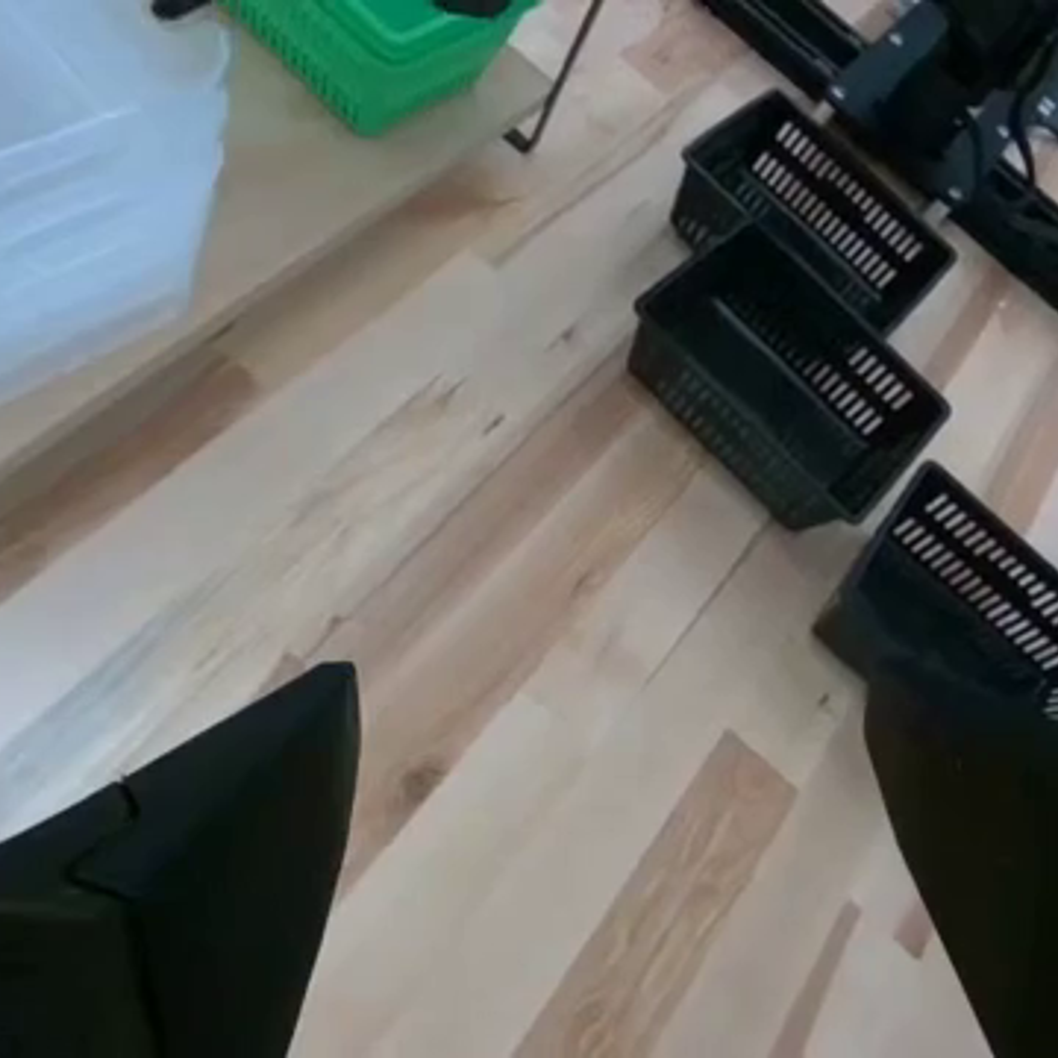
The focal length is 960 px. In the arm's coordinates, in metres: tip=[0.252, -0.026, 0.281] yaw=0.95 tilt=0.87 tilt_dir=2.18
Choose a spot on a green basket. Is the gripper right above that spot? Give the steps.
Green basket: pixel (389, 57)
Spot straight below the gripper: (265, 914)
Offset right in the picture ≈ -0.001 m
Offset up in the picture ≈ 0.342 m
Picture right, in the arm's axes = (cos(yaw), sin(yaw)) = (cos(0.95), sin(0.95)) = (0.582, 0.813)
Picture up, in the arm's axes = (-sin(yaw), cos(yaw)) = (-0.813, 0.582)
Move = offset right × picture right + offset up × picture up = -0.001 × (0.582, 0.813) + 0.342 × (-0.813, 0.582) = (-0.279, 0.198) m
Goal = tip + move = (0.252, -0.026) + (-0.279, 0.198) = (-0.027, 0.172) m
Distance to move = √((-0.279)² + 0.198²) = 0.342 m
Lined up (within 0.02 m)? 0.342 ≥ 0.02, so no
